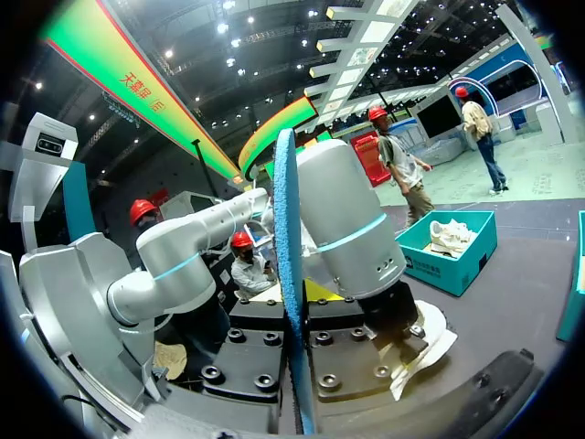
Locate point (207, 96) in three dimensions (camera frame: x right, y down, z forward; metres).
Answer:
(-2.982, -3.827, 5.207)

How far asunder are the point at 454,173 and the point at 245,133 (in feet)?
26.136

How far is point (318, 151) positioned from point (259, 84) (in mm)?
7218

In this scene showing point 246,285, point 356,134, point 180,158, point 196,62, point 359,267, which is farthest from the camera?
point 356,134

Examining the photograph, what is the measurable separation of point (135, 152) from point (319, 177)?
26.547 ft

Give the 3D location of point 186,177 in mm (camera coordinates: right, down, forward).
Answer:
(-4419, -1297, 6775)

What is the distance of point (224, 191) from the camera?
8.035 metres

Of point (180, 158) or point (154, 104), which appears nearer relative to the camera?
point (154, 104)

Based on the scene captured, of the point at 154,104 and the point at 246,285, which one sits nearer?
the point at 246,285

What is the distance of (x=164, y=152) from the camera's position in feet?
20.885

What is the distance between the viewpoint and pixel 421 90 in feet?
22.854

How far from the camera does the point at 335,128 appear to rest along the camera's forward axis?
8523mm

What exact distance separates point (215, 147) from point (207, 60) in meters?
3.569

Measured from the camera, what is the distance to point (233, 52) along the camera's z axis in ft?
13.287

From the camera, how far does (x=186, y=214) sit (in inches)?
185.79

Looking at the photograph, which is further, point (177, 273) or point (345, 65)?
point (345, 65)

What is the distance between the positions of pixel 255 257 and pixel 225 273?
0.550 meters

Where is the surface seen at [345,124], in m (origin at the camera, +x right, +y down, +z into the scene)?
(2.365, -4.103, 8.464)

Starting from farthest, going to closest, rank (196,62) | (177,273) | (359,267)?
(196,62) → (177,273) → (359,267)

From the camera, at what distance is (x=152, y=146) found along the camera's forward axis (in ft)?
18.214

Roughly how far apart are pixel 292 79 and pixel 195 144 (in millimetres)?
4427

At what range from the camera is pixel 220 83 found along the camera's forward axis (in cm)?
497.7

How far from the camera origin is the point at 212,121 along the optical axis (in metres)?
6.391
